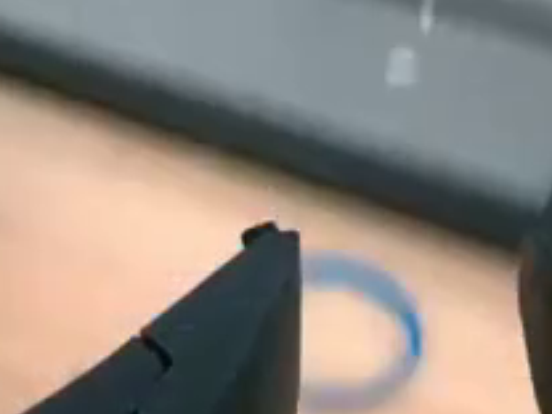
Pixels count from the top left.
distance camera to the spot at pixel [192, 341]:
75 mm.
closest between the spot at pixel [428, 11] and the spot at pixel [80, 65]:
The spot at pixel [80, 65].
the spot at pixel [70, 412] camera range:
64 mm.
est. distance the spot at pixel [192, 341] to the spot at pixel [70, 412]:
14 mm.
